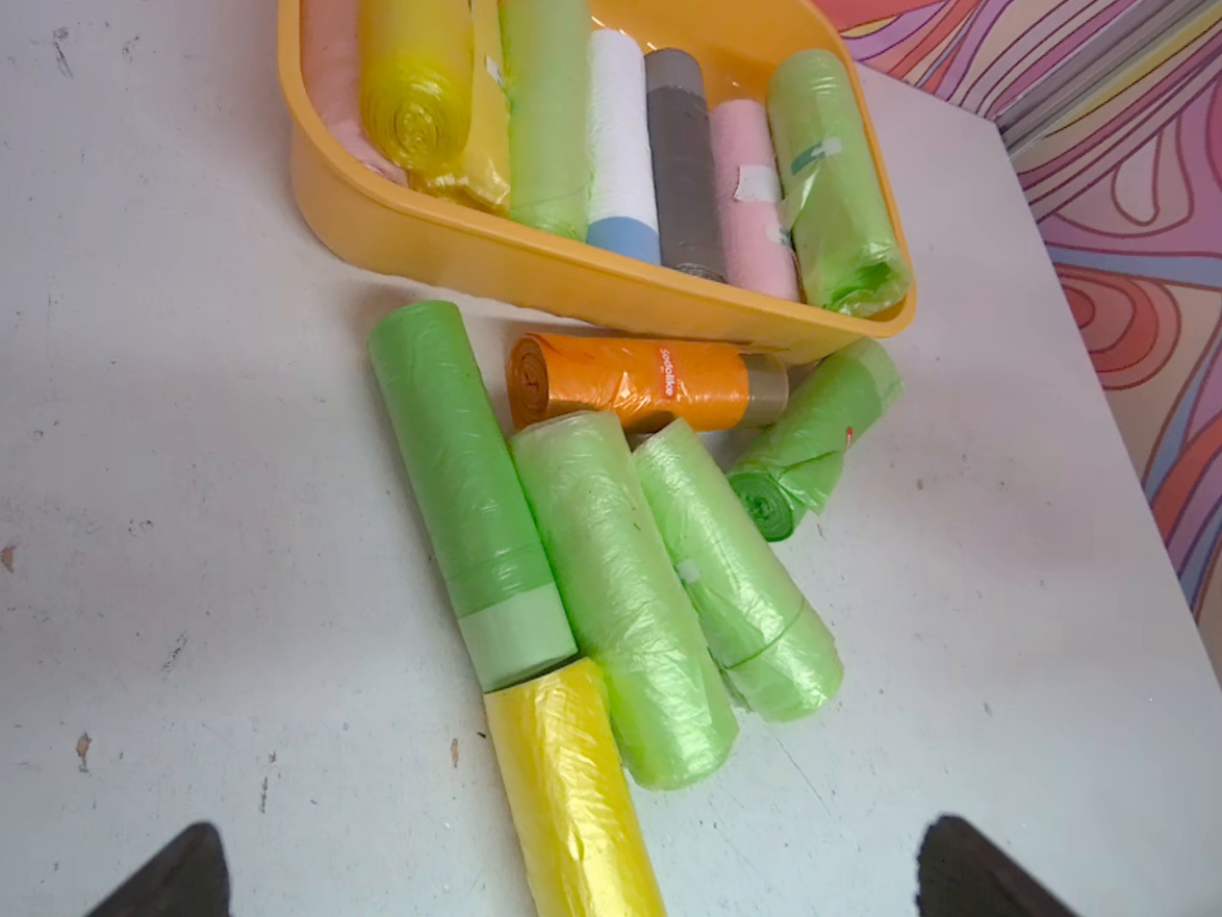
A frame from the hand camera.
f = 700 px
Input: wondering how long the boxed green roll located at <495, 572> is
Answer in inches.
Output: 6 inches
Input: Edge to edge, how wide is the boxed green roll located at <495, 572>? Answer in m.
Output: 0.04 meters
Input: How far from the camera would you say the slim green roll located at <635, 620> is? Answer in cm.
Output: 28 centimeters
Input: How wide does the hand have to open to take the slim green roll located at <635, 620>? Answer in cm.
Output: 5 centimeters
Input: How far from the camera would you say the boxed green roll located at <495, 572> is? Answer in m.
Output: 0.27 meters
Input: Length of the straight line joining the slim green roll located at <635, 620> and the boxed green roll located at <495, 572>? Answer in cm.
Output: 6 centimeters
